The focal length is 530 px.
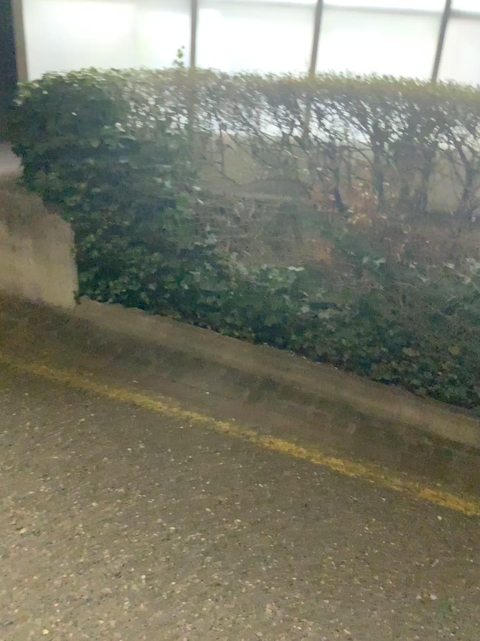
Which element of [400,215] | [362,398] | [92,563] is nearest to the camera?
[92,563]

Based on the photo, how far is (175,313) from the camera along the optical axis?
3.22 metres

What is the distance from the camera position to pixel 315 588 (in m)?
1.72

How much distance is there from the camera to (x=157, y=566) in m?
1.72

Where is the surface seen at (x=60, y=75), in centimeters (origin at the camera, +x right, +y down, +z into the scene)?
(-100, -133, 296)

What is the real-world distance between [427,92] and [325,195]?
633 millimetres

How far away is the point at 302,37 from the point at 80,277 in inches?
79.3

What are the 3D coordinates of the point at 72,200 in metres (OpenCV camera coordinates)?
(-0.98, -0.67, 3.14)

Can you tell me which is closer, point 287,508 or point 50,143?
point 287,508

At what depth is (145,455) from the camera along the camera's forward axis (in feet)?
7.23

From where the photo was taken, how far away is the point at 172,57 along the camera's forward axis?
130 inches

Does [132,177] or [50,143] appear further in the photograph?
[50,143]

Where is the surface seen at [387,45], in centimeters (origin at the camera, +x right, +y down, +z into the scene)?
(89, -161, 319)

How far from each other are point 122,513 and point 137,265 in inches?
61.9

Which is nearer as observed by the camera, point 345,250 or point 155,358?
point 345,250

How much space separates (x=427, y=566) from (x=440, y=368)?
3.39ft

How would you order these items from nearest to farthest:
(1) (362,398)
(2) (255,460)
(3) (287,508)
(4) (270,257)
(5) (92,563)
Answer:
1. (5) (92,563)
2. (3) (287,508)
3. (2) (255,460)
4. (1) (362,398)
5. (4) (270,257)

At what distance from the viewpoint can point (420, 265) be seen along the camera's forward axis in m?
2.64

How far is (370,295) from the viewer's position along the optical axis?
8.90 feet

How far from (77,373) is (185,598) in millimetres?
1410

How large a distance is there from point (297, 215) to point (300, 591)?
1.66 metres

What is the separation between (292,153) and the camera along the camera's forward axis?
2.46 metres

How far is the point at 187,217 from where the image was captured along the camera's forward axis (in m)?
2.94
